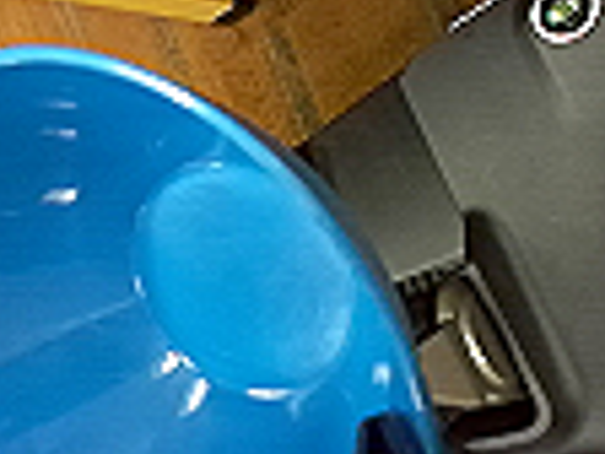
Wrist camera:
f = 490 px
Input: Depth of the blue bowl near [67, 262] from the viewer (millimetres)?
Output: 183 millimeters
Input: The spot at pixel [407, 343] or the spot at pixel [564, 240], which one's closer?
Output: The spot at pixel [407, 343]
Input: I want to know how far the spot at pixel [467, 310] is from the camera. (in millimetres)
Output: 440 millimeters
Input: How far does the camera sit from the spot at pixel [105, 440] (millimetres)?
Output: 176 millimeters
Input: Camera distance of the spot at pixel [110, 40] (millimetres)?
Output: 1265 millimeters
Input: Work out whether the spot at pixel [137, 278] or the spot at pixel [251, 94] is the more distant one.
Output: The spot at pixel [251, 94]
